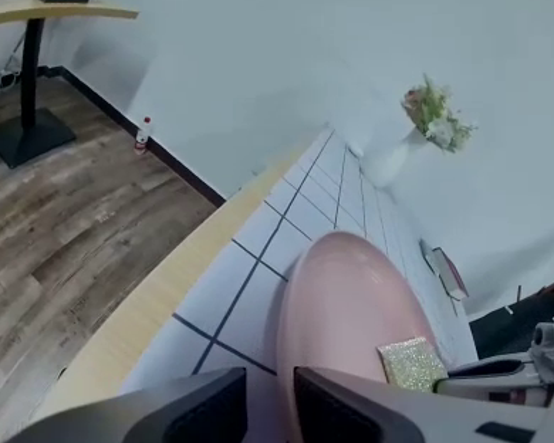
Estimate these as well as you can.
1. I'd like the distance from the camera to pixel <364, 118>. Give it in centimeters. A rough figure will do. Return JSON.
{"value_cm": 81}
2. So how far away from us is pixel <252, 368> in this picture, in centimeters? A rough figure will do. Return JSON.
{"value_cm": 10}
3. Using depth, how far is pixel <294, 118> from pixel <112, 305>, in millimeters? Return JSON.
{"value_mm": 1012}
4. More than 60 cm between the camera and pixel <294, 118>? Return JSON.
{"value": true}
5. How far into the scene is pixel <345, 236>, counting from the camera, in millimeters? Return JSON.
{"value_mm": 196}
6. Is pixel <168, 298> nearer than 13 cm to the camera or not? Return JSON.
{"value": true}
